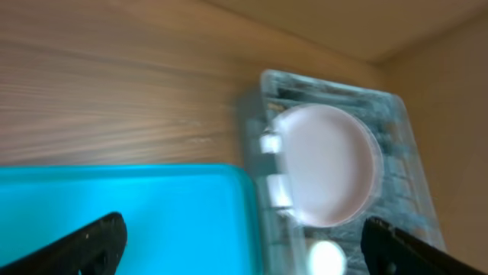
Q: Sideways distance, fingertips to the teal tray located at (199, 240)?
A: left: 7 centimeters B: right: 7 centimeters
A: A: left: 7 centimeters
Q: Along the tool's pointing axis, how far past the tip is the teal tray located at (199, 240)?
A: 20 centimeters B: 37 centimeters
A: A: 20 centimeters
